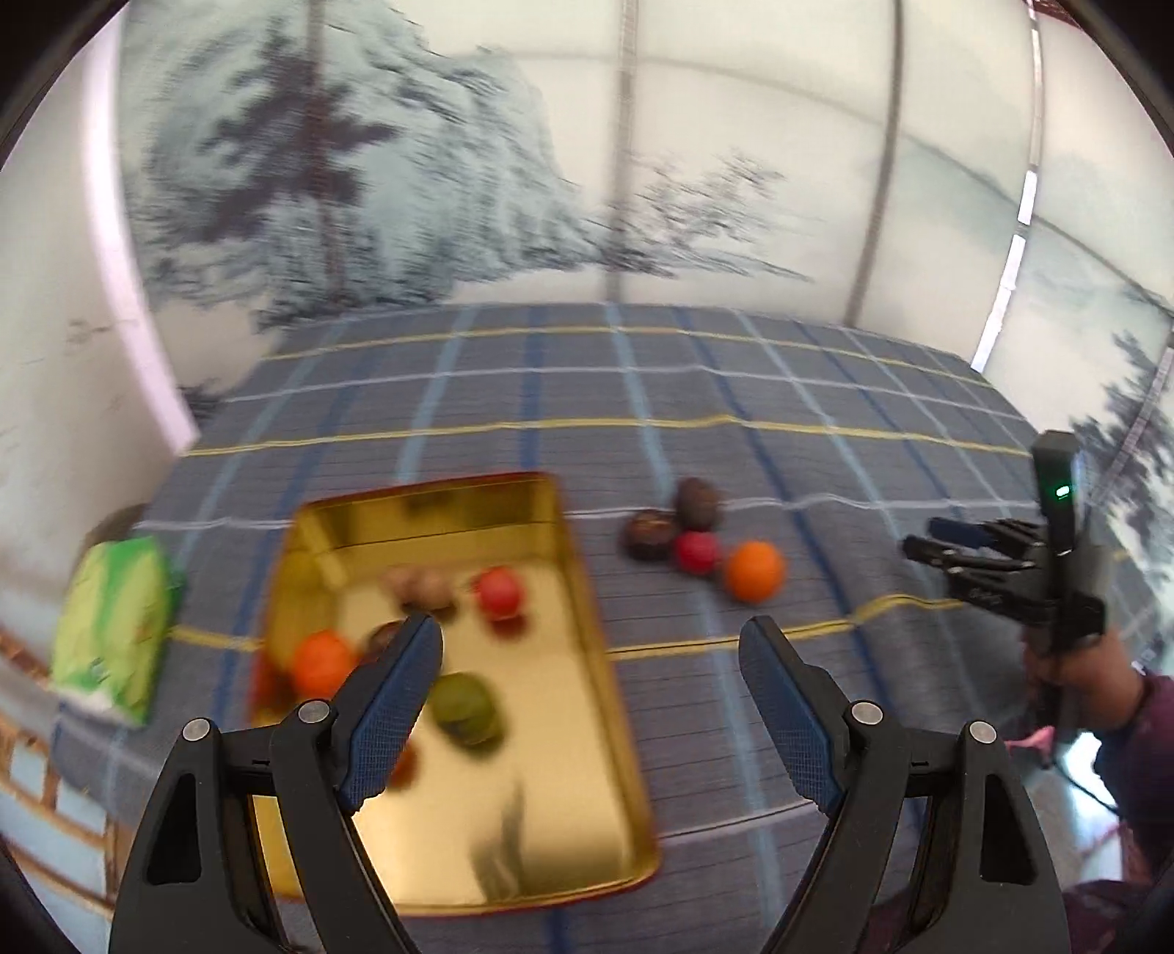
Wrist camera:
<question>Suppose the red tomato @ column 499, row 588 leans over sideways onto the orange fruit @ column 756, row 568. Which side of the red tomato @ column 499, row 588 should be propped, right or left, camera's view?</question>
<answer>Right.</answer>
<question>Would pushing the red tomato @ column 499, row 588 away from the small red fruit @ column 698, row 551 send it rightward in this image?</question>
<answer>No.</answer>
